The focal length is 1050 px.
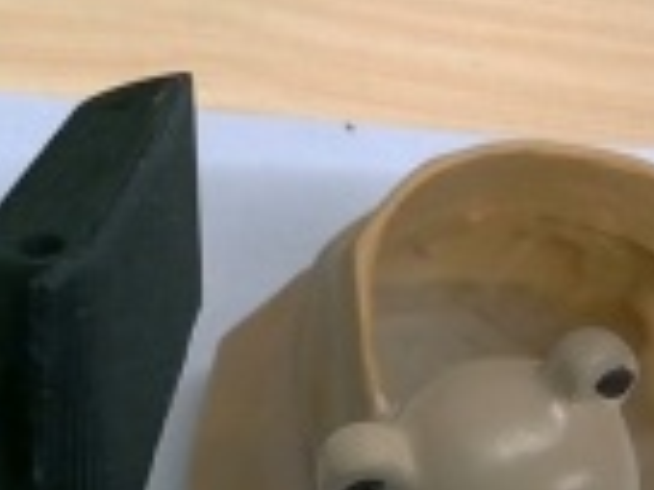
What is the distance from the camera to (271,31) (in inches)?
11.08

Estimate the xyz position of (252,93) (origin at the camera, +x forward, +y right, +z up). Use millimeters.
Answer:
(271, -19, 40)

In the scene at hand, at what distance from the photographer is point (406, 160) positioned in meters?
0.25

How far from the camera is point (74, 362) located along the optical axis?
74 millimetres

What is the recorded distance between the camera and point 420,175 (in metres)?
0.15

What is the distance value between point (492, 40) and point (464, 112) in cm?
3.0

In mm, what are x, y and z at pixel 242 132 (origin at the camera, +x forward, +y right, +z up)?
(239, -19, 26)

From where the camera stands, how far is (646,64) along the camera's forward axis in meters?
0.32

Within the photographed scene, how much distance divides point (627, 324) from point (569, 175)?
0.114ft

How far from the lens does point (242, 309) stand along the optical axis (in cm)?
22.0

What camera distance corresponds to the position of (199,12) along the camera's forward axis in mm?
278

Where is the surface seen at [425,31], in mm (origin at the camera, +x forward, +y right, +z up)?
(296, 29, 62)

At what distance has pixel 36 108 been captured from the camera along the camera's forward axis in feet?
0.75

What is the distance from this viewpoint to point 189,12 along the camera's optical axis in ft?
0.91
